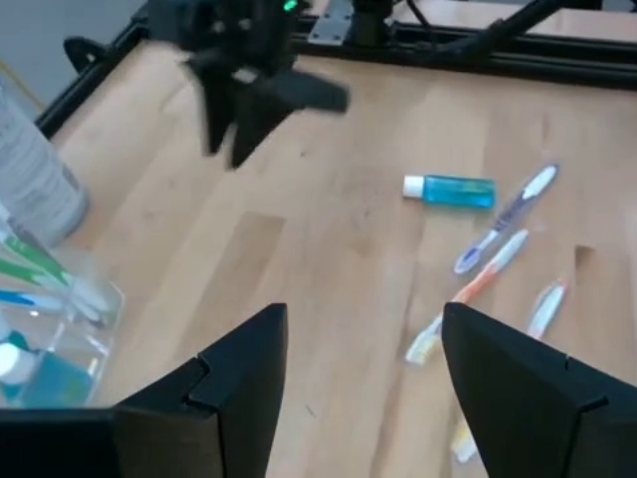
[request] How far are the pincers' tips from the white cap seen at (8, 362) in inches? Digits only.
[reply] 11.5
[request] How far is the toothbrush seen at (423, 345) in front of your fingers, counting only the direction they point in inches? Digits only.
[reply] 8.3
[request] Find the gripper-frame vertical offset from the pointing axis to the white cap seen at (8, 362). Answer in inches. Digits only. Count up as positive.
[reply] -4.7
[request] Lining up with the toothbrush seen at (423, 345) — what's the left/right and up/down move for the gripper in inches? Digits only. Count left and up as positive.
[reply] (-2.9, -5.8)
